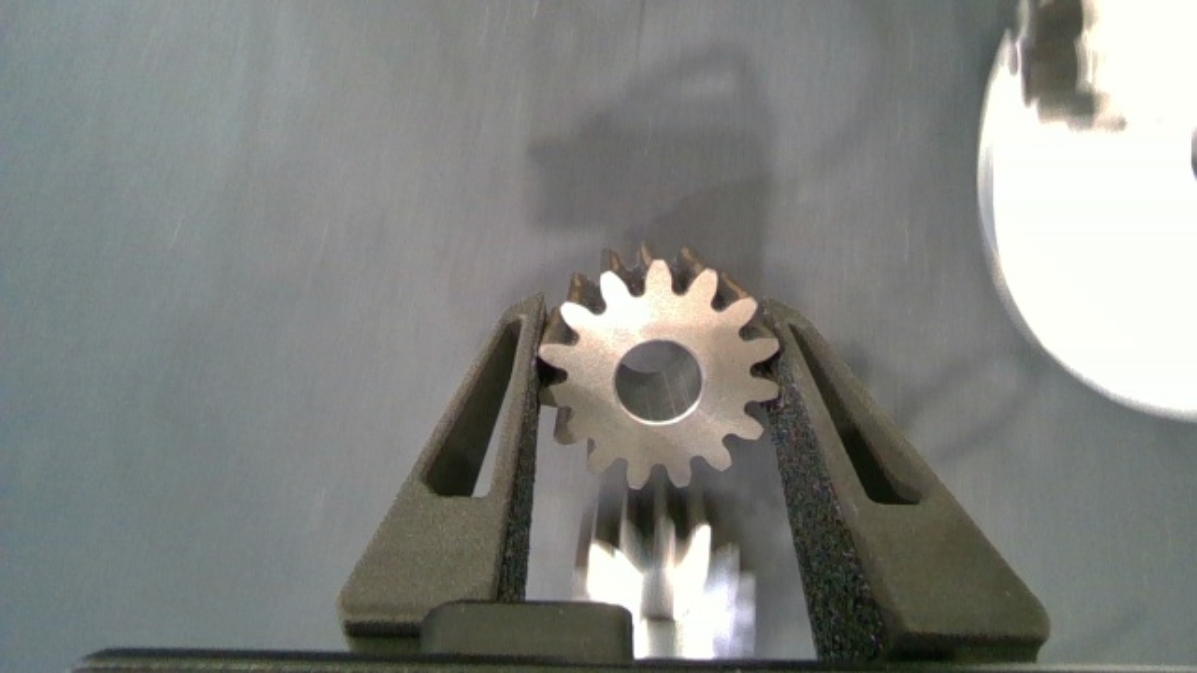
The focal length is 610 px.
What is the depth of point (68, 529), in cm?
20.2
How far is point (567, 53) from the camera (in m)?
0.153
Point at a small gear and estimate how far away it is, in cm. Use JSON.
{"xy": [670, 410], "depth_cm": 11.2}
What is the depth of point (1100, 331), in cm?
15.5
